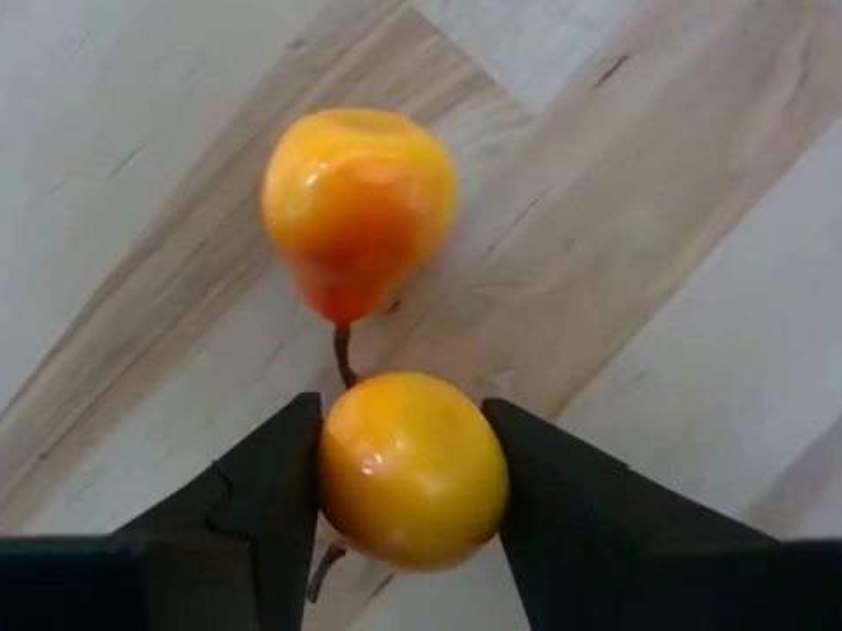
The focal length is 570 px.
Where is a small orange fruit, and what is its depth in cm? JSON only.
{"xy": [411, 463], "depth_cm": 7.1}
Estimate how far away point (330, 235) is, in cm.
7.4
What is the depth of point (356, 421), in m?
0.08
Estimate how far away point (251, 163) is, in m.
0.10
